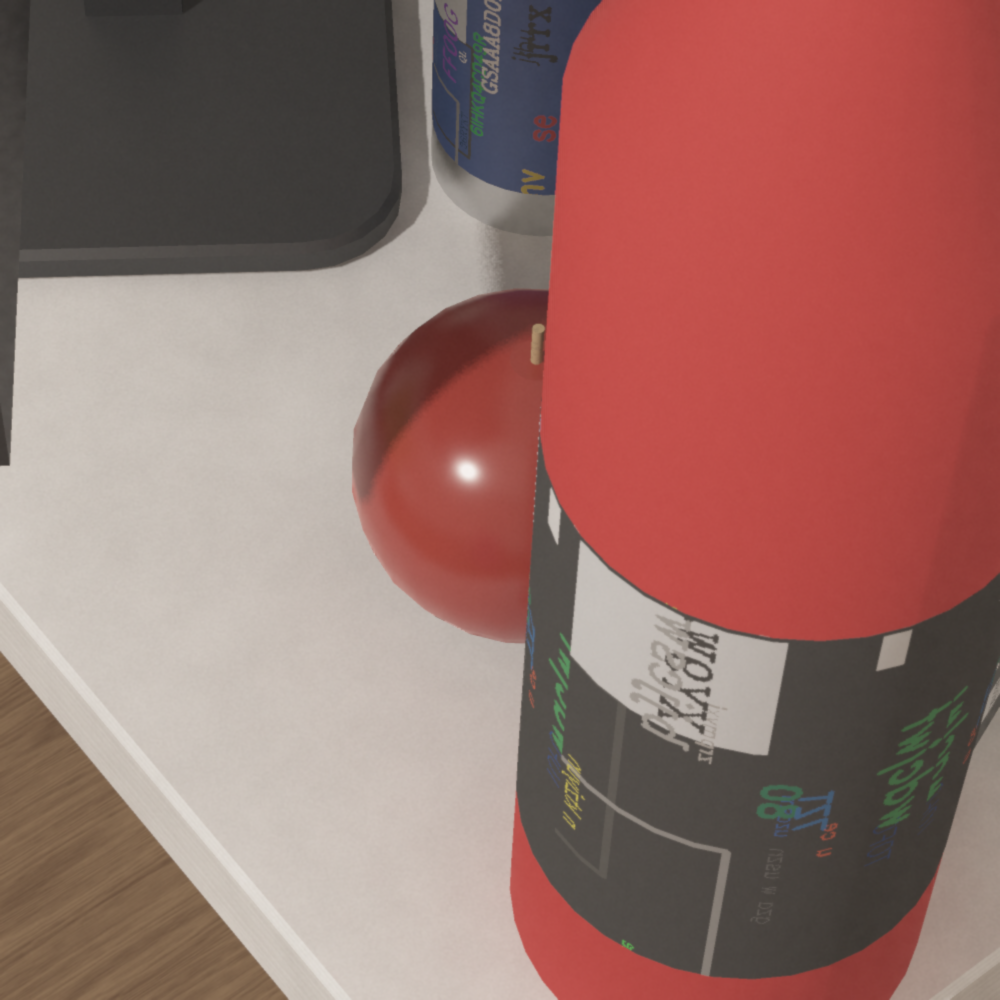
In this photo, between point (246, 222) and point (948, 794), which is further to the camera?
point (246, 222)

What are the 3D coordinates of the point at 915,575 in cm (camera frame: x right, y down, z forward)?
(6.7, 1.2, 48.8)

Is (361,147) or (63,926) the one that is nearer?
(361,147)

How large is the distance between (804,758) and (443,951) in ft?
0.448

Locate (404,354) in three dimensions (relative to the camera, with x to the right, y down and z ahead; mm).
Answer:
(-21, -31, 655)

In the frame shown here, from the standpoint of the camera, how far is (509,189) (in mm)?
747

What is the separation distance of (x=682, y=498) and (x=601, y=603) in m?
0.043

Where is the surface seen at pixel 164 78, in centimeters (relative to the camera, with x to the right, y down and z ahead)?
(-8.5, -10.7, 77.4)

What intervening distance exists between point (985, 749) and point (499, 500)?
0.415 ft

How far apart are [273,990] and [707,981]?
31.06 inches

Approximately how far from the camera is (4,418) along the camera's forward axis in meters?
0.558

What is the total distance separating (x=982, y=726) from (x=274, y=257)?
20.9 cm

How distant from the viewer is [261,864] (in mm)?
647

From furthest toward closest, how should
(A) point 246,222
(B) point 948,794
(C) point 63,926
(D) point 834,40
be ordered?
(C) point 63,926
(A) point 246,222
(B) point 948,794
(D) point 834,40

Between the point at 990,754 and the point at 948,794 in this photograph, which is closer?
the point at 948,794

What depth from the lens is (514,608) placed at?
2.115 feet

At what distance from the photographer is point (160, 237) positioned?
2.432 ft

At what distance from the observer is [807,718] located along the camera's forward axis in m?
0.516

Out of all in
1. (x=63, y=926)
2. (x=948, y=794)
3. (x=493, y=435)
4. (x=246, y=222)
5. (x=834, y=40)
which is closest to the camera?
(x=834, y=40)

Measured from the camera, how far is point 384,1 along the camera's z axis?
79.4 centimetres

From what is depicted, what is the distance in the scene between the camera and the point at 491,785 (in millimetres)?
661

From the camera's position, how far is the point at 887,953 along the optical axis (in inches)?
23.85

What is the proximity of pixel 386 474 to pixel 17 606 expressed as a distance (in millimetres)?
99
